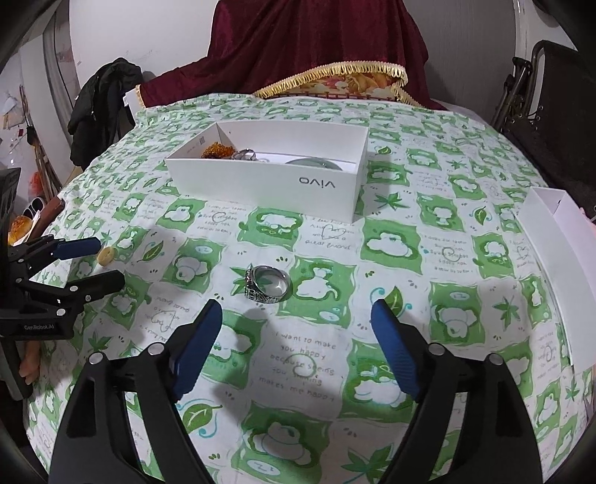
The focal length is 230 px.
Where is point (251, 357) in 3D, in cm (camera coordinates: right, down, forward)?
(-2.5, 6.2, 11.3)

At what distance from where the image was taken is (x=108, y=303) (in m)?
0.14

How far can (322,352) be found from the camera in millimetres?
112

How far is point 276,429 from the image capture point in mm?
84

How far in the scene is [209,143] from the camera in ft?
0.80

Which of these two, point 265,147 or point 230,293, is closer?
point 230,293

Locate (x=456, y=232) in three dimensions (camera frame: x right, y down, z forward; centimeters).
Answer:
(13.3, -1.0, 15.6)

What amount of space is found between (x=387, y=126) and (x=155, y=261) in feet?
1.14

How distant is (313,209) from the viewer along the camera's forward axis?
0.581 ft

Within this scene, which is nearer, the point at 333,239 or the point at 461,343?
the point at 461,343

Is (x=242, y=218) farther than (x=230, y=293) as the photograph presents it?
Yes

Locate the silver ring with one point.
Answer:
[267,285]

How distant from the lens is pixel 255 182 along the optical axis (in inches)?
6.91

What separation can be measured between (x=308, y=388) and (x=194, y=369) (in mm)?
58

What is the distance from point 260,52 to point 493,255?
21.13 inches

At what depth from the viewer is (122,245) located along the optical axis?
0.18 meters

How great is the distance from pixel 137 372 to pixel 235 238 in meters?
0.13

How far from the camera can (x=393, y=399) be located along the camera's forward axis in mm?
89
